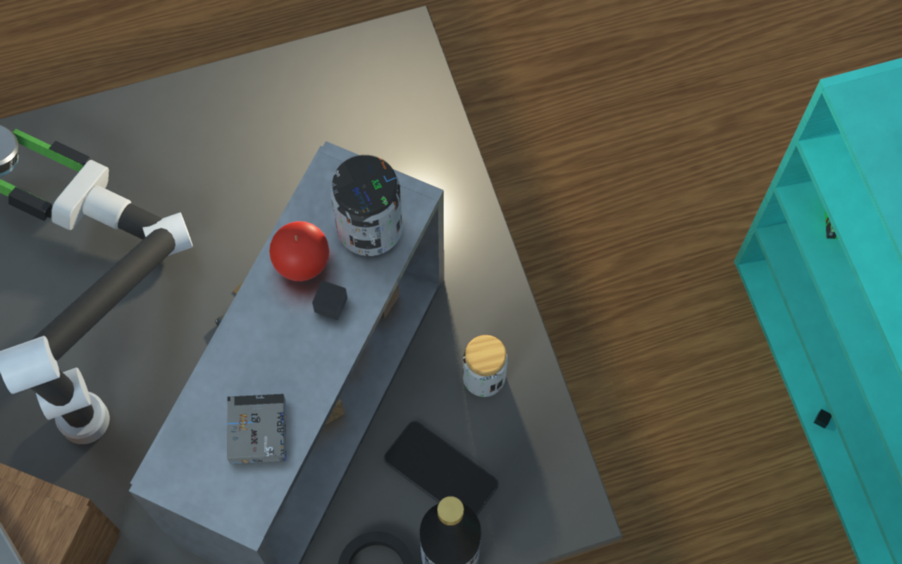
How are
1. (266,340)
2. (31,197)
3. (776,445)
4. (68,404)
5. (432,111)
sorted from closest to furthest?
(266,340)
(68,404)
(31,197)
(432,111)
(776,445)

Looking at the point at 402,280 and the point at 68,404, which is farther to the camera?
the point at 402,280

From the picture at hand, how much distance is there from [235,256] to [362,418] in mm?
322

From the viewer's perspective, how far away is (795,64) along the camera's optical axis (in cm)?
313.5

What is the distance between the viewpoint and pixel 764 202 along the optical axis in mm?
2666

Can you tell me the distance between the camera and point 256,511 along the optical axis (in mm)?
1600

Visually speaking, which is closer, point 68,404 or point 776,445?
point 68,404

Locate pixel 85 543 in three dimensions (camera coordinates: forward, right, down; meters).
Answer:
(1.759, -0.467, 0.333)

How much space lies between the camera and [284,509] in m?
1.881

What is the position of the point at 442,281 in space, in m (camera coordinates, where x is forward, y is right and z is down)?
(2.028, -0.012, -0.001)

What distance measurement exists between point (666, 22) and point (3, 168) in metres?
1.707

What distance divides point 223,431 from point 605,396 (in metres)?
1.328

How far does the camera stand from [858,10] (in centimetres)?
319.2

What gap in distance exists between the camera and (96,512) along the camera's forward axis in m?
1.770

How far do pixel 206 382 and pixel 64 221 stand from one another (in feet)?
1.475

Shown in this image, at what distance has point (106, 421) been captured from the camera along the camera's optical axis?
1.930 m

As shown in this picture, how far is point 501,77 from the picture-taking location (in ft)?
10.238
